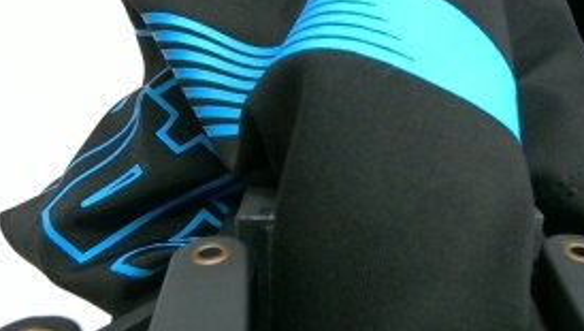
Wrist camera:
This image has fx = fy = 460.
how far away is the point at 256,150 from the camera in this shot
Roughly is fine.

9 cm or so.

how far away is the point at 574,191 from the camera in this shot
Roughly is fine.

9 cm or so.

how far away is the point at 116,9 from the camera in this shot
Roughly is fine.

40 cm or so.

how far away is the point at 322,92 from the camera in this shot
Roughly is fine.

7 cm or so.

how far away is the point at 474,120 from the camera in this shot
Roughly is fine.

7 cm or so.

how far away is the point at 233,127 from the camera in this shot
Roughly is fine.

10 cm or so.

